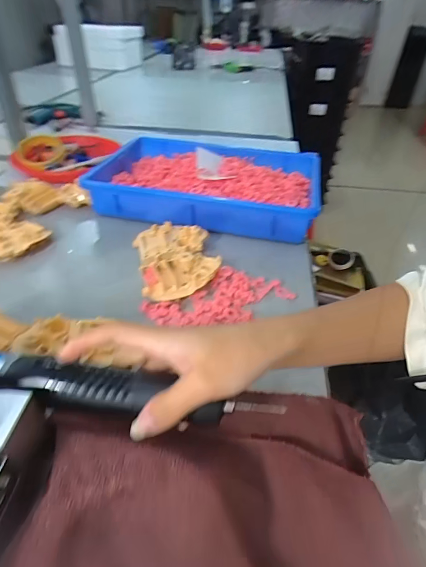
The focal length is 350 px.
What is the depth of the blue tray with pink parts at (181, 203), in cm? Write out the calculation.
Edges: (79, 179), (321, 205)
Actual size ≈ 42.4 cm
Size in the image = √((321 - 79)² + (205 - 179)²) = 243 px
Distance from the camera = focal length · actual size / size in the image = 350 · 42.4 / 243 = 61.1 cm
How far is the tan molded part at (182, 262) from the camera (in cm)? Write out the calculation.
Edges: (139, 262), (221, 262)
Actual size ≈ 10.9 cm
Size in the image = 221 - 139 = 82 px
Distance from the camera = focal length · actual size / size in the image = 350 · 10.9 / 82 = 46.5 cm
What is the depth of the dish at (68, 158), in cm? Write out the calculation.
Edges: (12, 151), (119, 149)
Actual size ≈ 22.2 cm
Size in the image = √((119 - 12)² + (151 - 149)²) = 107 px
Distance from the camera = focal length · actual size / size in the image = 350 · 22.2 / 107 = 72.6 cm
